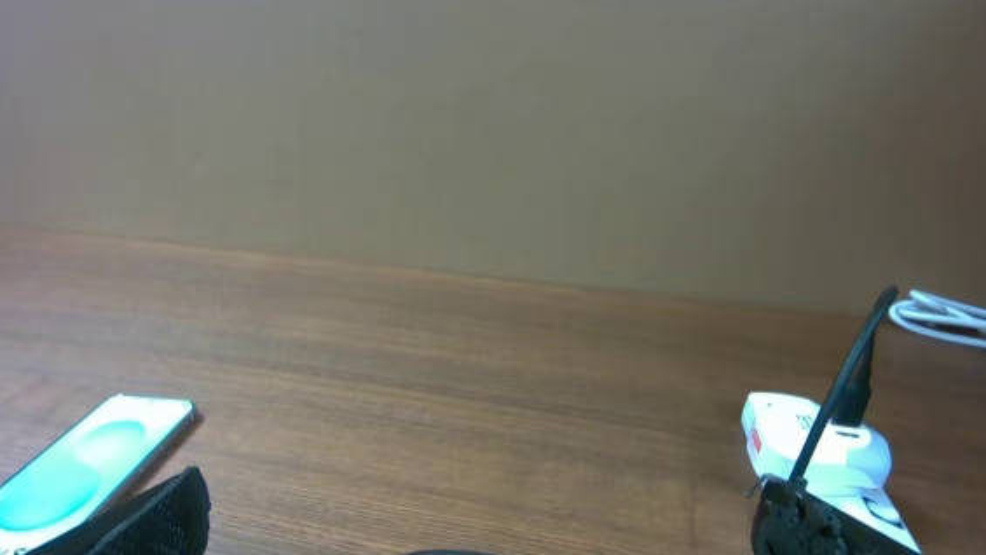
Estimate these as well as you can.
<question>What is the depth gap between the gripper fingertips and the phone, along the approach direction only, in centimetres?</question>
<answer>19.5 cm.</answer>
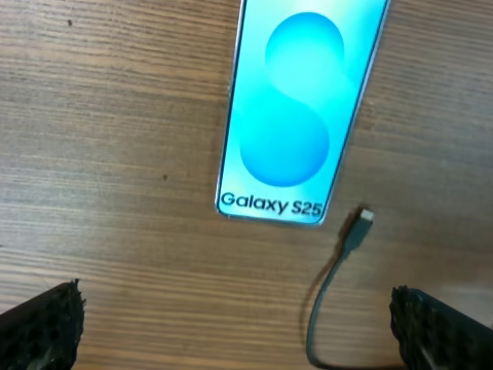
<question>What is the depth gap between the gripper fingertips and the phone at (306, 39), along the approach direction only, in centimetres?</question>
<answer>11.1 cm.</answer>
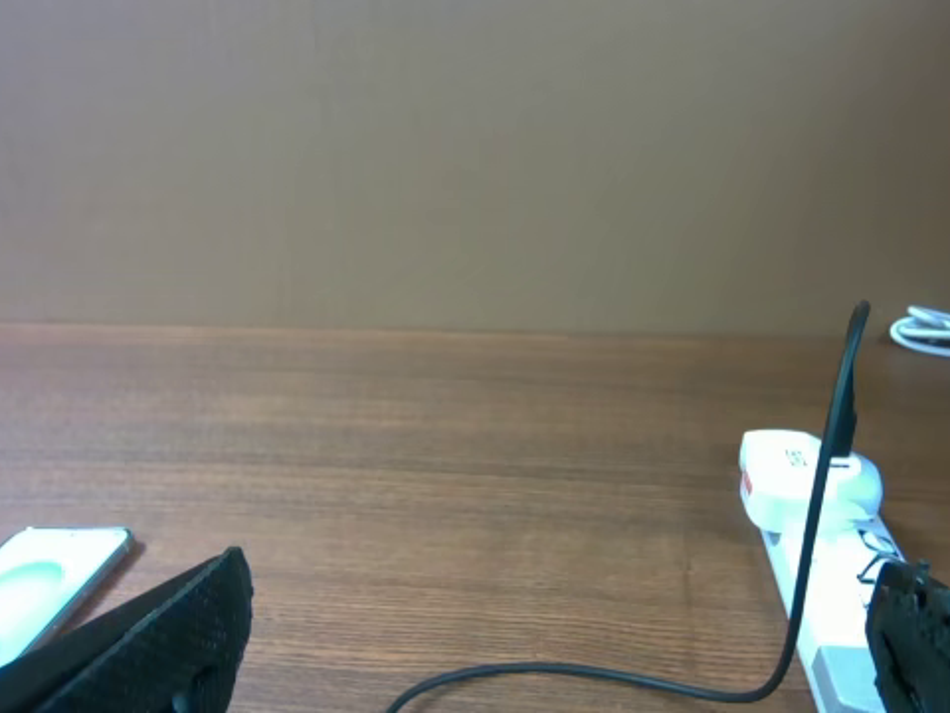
<question>What is the depth gap between the gripper fingertips and the phone, along the approach direction only, in centimetres?</question>
<answer>15.9 cm.</answer>
